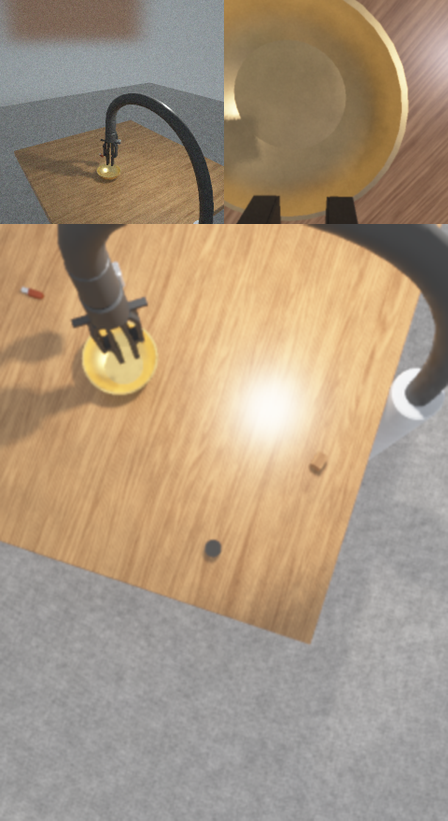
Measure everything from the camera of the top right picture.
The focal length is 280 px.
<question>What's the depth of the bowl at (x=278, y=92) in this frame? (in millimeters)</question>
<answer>171mm</answer>
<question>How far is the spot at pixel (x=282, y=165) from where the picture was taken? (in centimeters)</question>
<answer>17.8cm</answer>
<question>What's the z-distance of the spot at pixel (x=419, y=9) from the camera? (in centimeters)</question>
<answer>16.2cm</answer>
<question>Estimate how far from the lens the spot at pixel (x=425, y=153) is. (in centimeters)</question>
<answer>18.6cm</answer>
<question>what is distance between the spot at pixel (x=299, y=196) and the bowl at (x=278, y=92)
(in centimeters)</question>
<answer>6.3cm</answer>
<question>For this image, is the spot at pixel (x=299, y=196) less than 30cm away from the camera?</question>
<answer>Yes</answer>
